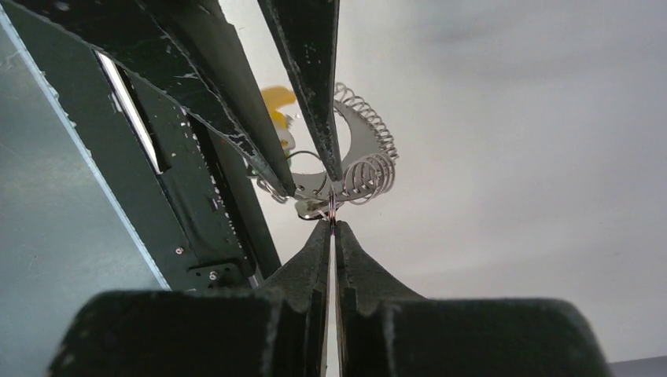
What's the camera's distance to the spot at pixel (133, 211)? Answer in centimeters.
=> 39.5 cm
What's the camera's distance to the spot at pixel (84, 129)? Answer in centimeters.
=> 34.7 cm
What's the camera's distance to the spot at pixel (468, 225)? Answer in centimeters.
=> 42.2 cm
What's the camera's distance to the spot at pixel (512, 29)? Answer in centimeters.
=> 31.6 cm
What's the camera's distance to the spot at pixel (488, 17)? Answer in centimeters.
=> 31.0 cm
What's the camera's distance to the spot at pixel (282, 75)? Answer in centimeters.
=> 33.1 cm
